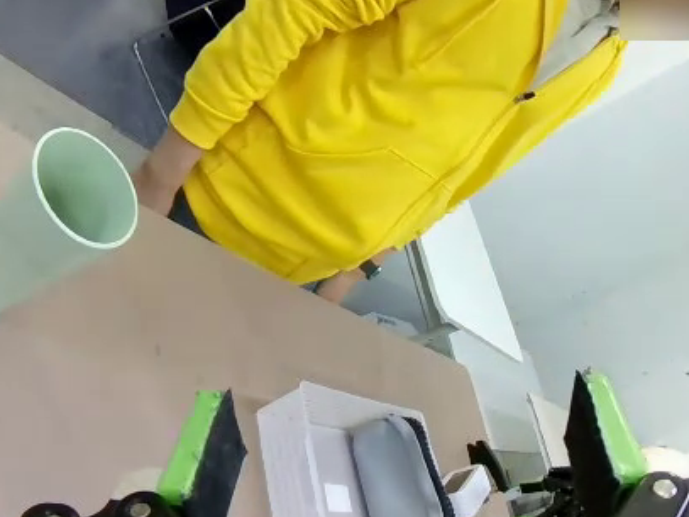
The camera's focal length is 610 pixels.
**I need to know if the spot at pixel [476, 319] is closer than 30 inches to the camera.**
No.

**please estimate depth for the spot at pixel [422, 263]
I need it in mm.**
About 1498 millimeters.

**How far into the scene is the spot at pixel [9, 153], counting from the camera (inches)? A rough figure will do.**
About 21 inches.

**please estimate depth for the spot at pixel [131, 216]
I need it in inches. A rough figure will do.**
About 16 inches.

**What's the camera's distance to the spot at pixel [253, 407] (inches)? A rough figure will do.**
About 27 inches.

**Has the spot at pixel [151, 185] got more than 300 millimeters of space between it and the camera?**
Yes.

